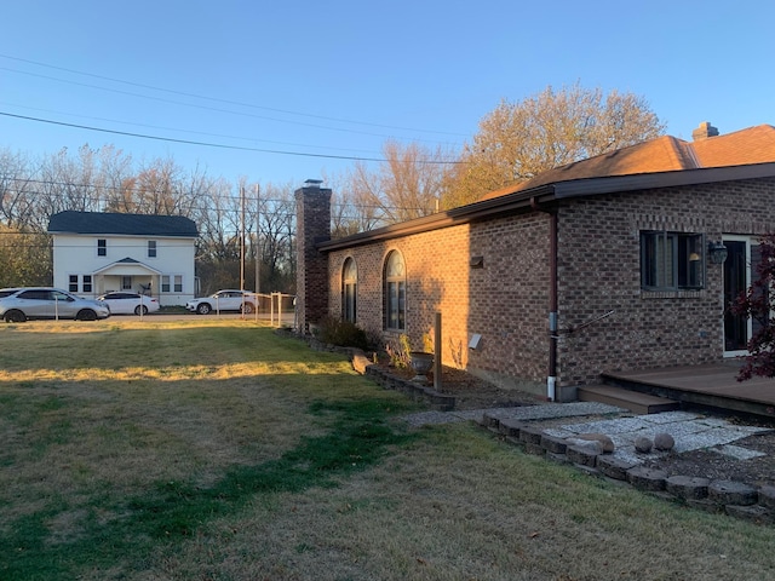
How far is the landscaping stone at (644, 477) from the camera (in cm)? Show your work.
Edge pixels: (627, 475), (665, 482)
True span ≈ 31.0 cm
Span in the image = sqrt((665 - 627)^2 + (482 - 475)^2) = 39 px
Focal length ≈ 580 px
Depth = focal length * true span / span in the image = 580 * 31.0 / 39 = 461.0 cm
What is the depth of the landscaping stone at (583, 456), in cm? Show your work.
Edge pixels: (566, 453), (601, 453)
True span ≈ 31.2 cm
Span in the image = 601 - 566 = 35 px
Depth = focal length * true span / span in the image = 580 * 31.2 / 35 = 517.0 cm
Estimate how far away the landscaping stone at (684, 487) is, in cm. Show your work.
Edge pixels: (665, 485), (708, 490)
True span ≈ 31.7 cm
Span in the image = sqrt((708 - 665)^2 + (490 - 485)^2) = 43 px
Depth = focal length * true span / span in the image = 580 * 31.7 / 43 = 427.6 cm
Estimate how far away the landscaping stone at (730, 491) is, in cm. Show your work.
Edge pixels: (708, 491), (757, 494)
True span ≈ 35.3 cm
Span in the image = sqrt((757 - 708)^2 + (494 - 491)^2) = 49 px
Depth = focal length * true span / span in the image = 580 * 35.3 / 49 = 417.8 cm
